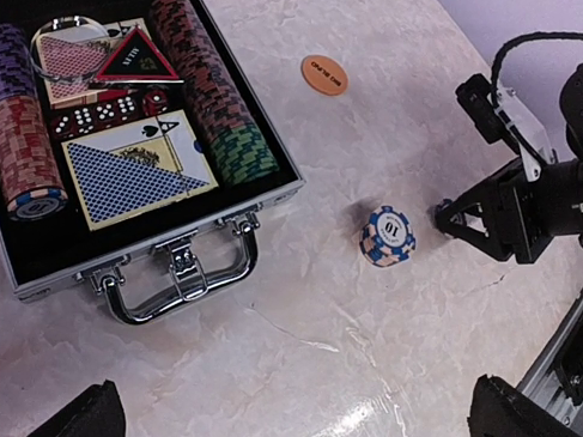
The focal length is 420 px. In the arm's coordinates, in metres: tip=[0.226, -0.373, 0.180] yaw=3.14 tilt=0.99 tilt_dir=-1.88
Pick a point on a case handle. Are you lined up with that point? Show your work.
Case handle: pixel (194, 284)
Where the gripper would land if lowered vertically: (181, 400)
Gap right in the picture: about 0.003 m
Gap up in the picture: about 0.072 m
Picture right, in the arm's axes = (cos(yaw), sin(yaw)) = (cos(3.14), sin(3.14)) = (-1.000, 0.002)
Picture up, in the arm's axes = (-sin(yaw), cos(yaw)) = (-0.002, -1.000)
Move = gap right * picture right + gap up * picture up = 0.003 * (-1.000, 0.002) + 0.072 * (-0.002, -1.000) = (-0.003, -0.072) m
Target = tip + move = (0.226, -0.373) + (-0.003, -0.072) = (0.223, -0.445) m
Length of the move = sqrt((-0.003)^2 + (-0.072)^2) = 0.072 m
Lined up (within 0.02 m)? 0.072 >= 0.02, so no
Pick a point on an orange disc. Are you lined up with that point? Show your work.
Orange disc: pixel (325, 74)
Where the gripper would land if lowered vertically: (181, 400)
Gap right in the picture: about 0.113 m
Gap up in the picture: about 0.289 m
Picture right, in the arm's axes = (cos(yaw), sin(yaw)) = (cos(3.14), sin(3.14)) = (-1.000, 0.002)
Picture up, in the arm's axes = (-sin(yaw), cos(yaw)) = (-0.002, -1.000)
Move = gap right * picture right + gap up * picture up = 0.113 * (-1.000, 0.002) + 0.289 * (-0.002, -1.000) = (-0.114, -0.289) m
Target = tip + move = (0.226, -0.373) + (-0.114, -0.289) = (0.112, -0.662) m
Length of the move = sqrt((-0.114)^2 + (-0.289)^2) = 0.311 m
Lined up (within 0.02 m)? 0.311 >= 0.02, so no
